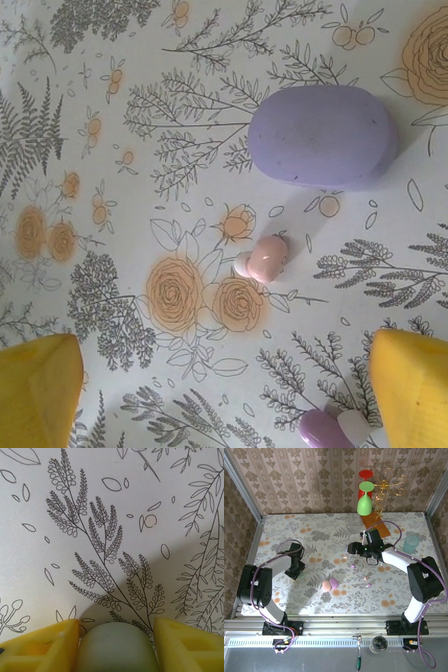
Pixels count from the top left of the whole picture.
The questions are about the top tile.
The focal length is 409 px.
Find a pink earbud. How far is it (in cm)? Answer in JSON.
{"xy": [265, 256], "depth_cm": 17.9}
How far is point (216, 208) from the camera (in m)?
0.212
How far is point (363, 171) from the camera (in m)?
0.148
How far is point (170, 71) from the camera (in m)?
0.242
